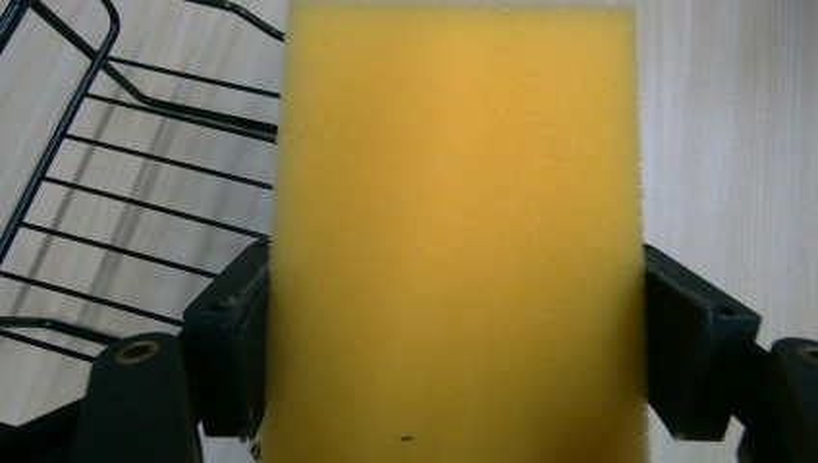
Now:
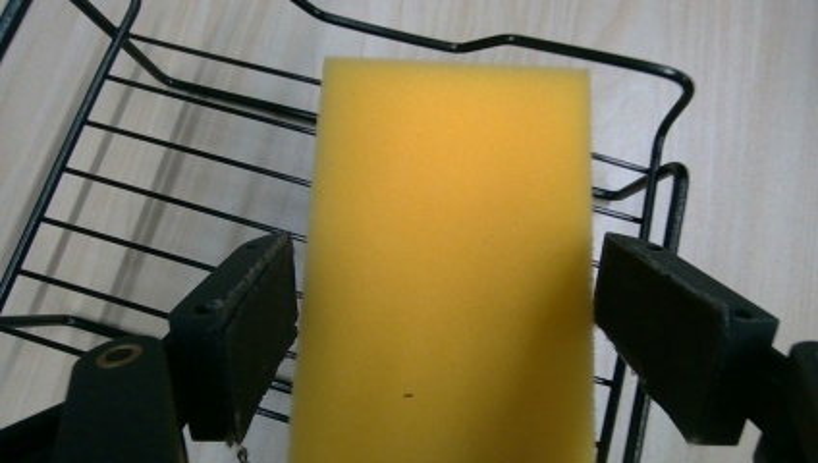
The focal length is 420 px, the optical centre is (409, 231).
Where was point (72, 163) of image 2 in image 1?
[54, 173]
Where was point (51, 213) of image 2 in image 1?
[32, 219]
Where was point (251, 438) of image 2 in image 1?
hidden
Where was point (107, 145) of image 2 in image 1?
[89, 158]
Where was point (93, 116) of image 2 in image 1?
[74, 130]
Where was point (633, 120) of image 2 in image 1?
hidden
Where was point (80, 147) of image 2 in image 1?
[62, 159]
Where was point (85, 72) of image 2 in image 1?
[71, 92]
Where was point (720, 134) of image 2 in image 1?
[659, 137]
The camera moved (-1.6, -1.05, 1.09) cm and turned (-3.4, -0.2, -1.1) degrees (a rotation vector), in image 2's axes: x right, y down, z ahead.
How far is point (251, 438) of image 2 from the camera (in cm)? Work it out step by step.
In image 1: hidden, so can't triangulate
Depth ~ 15.3 cm
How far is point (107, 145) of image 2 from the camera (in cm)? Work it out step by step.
In image 1: (89, 158)
Lens distortion: small
With the camera's turn undone = (89, 158) rotated by (3.4, 0.2, 1.1) degrees = (89, 126)
Shift in y = 126 - 145 = -19 px
Pixels from centre = 126 - 231 = -105 px
Depth = (focal length * move down - pixels from centre * move ahead) / shift = (420 * (-1.05) - (-105) * 1.09) / (-19) = (-441 - (-114.45)) / (-19) = -326.55 / (-19) = 17.2 cm
